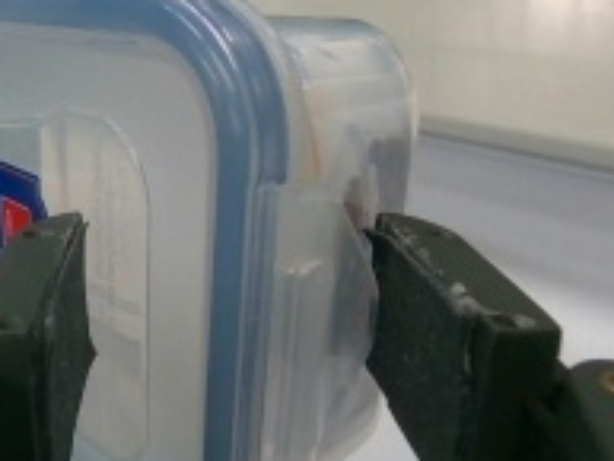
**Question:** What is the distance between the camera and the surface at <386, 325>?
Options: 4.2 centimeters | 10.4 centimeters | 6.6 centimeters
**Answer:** 10.4 centimeters

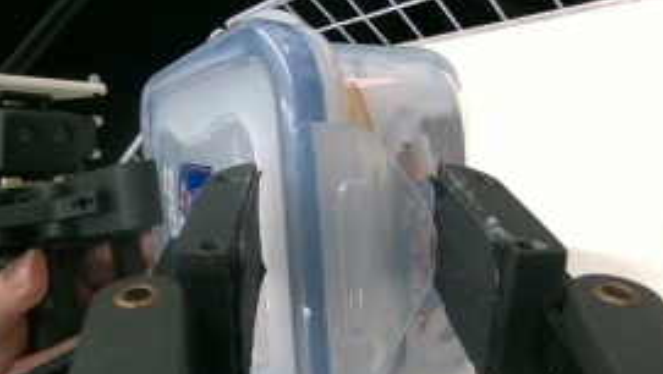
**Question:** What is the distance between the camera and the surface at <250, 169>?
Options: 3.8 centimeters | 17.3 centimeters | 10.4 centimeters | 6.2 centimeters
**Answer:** 10.4 centimeters

